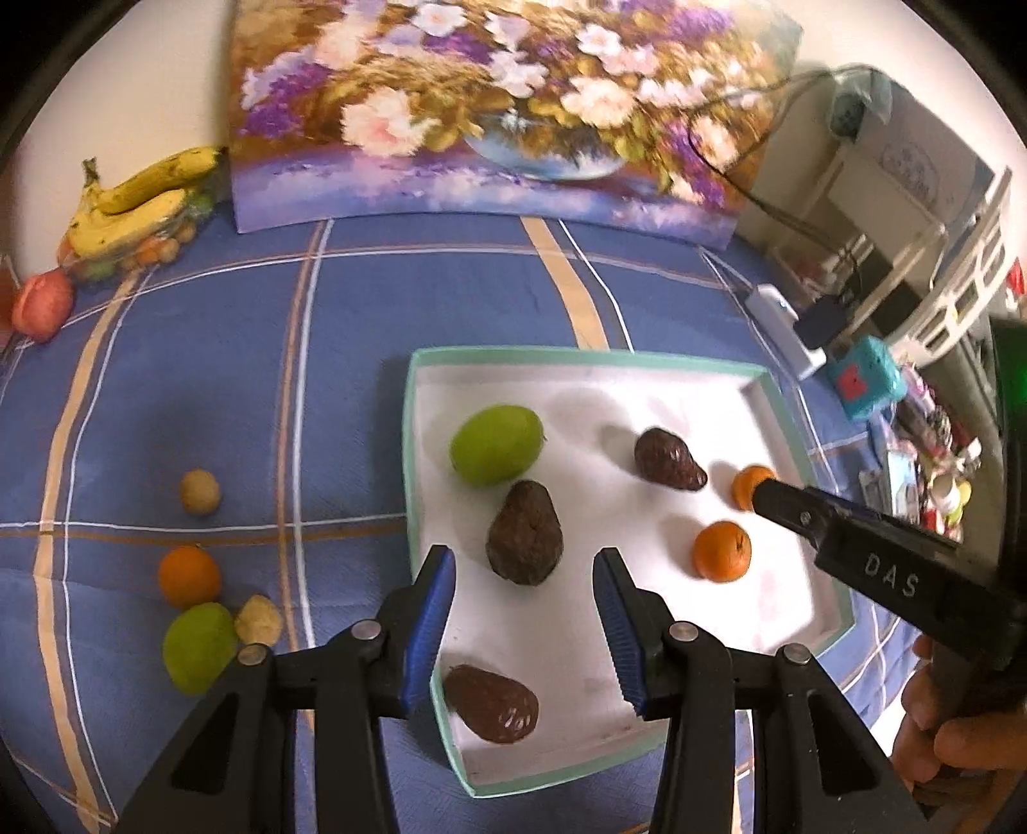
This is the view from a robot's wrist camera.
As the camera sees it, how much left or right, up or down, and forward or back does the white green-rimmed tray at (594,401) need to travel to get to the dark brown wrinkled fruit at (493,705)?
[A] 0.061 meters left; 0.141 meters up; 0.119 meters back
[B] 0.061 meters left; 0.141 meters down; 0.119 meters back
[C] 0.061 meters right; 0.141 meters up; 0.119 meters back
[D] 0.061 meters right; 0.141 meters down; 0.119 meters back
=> [B] 0.061 meters left; 0.141 meters down; 0.119 meters back
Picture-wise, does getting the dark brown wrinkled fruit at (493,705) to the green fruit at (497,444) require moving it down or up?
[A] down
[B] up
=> [B] up
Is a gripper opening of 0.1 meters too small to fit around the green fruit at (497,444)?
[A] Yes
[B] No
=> [B] No
